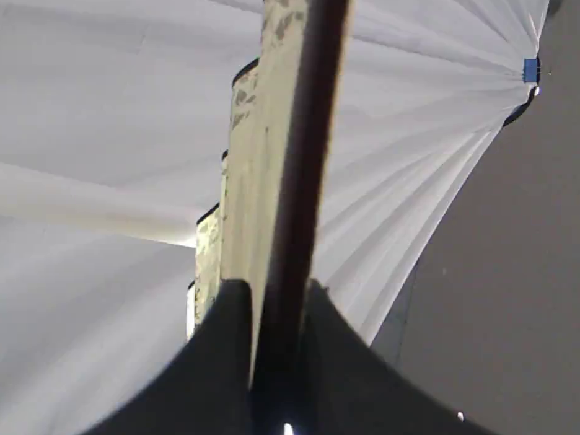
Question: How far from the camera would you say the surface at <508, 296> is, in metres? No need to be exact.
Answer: 2.72 metres

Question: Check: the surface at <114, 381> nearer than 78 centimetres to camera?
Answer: No

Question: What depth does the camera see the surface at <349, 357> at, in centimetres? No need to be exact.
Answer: 8 centimetres

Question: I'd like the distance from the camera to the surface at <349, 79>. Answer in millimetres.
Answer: 1098 millimetres

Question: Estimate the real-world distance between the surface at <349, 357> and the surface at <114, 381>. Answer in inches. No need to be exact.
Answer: 52 inches

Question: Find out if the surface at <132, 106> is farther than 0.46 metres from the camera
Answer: Yes

